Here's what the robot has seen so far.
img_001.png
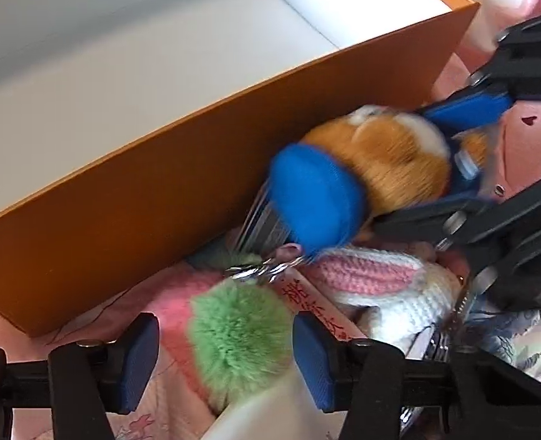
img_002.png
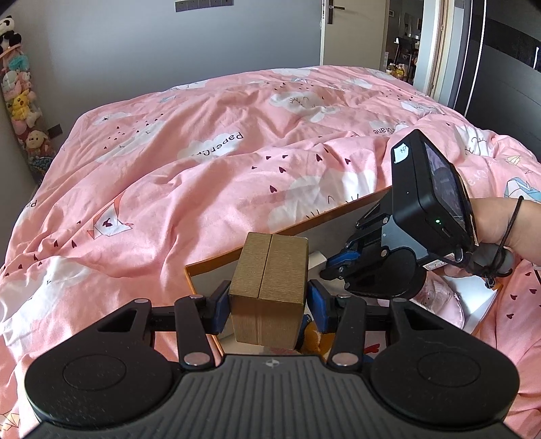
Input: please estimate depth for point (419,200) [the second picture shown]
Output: 5.1 in
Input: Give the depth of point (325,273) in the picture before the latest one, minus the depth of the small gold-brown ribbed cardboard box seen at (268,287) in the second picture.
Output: 3.4 in
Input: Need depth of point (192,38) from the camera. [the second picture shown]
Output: 55.0 in
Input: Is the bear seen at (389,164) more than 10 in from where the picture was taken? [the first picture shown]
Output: No
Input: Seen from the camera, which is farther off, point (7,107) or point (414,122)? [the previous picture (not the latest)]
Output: Point (7,107)
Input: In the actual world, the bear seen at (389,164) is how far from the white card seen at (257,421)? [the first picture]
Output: 4.3 in
